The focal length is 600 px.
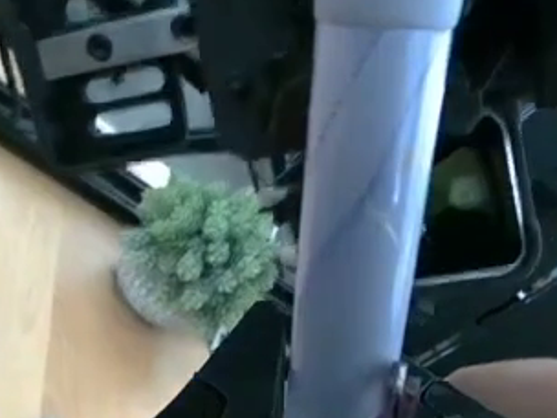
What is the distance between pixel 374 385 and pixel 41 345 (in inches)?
15.70

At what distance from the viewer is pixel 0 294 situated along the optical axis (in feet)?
1.363

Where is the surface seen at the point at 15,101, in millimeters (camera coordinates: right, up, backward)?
(-252, 103, -550)

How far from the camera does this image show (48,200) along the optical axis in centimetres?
53.2

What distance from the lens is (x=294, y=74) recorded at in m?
0.123

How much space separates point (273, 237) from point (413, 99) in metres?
0.477

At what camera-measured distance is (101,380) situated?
0.442m

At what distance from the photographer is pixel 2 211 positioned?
473 mm

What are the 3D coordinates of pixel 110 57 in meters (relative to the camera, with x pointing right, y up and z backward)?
(-0.040, 0.036, -0.138)

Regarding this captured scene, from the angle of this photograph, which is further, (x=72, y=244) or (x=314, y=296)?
(x=72, y=244)

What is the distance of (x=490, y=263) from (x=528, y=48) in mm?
56

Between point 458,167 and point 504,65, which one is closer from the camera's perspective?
point 504,65

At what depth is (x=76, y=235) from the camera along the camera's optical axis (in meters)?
0.532

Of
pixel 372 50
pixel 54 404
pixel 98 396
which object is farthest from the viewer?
pixel 98 396

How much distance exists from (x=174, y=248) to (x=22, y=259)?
4.75 inches

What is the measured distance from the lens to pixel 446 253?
16.1 cm

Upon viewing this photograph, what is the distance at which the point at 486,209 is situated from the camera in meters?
0.159

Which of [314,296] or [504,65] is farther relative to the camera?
[504,65]

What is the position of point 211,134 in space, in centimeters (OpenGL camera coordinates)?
(-1.7, 1.9, -14.9)

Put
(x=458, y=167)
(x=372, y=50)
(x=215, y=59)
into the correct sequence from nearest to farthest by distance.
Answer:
(x=372, y=50), (x=215, y=59), (x=458, y=167)

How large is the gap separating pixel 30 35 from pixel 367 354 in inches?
4.44

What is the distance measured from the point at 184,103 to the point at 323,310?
98mm

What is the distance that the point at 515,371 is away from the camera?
17.56 inches
